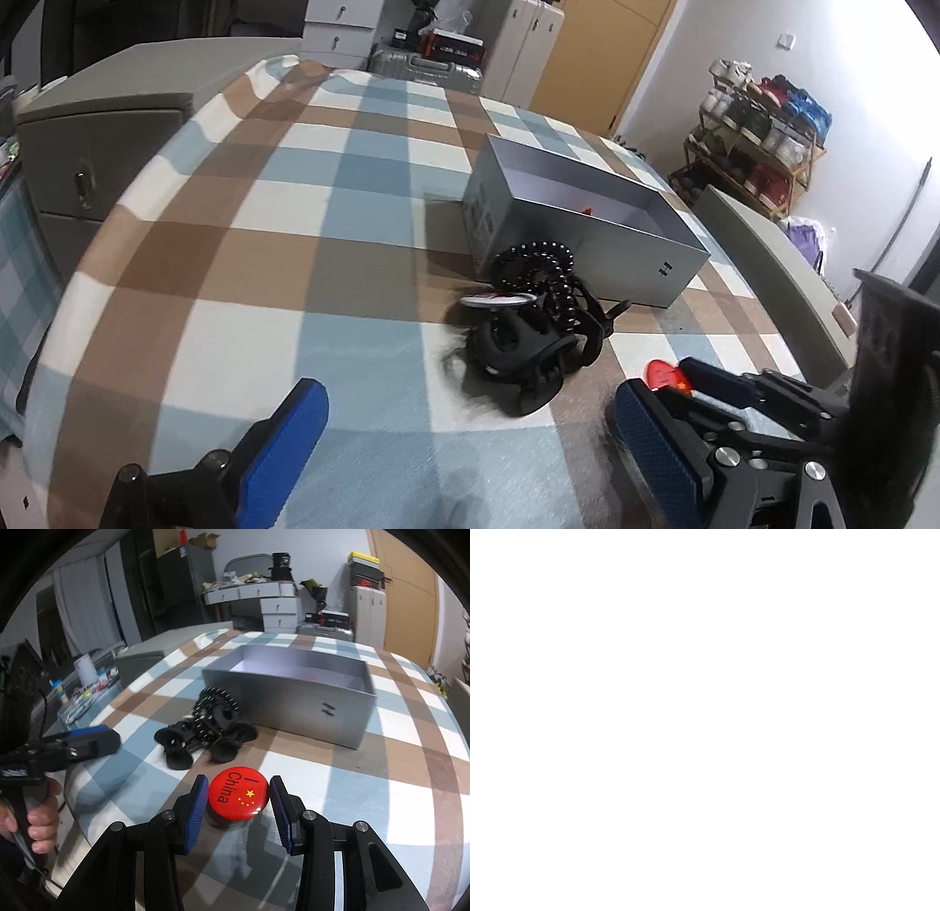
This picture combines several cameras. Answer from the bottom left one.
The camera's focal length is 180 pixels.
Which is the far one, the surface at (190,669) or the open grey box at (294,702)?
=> the surface at (190,669)
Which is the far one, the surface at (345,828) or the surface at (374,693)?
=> the surface at (374,693)
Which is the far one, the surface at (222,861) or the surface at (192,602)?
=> the surface at (192,602)
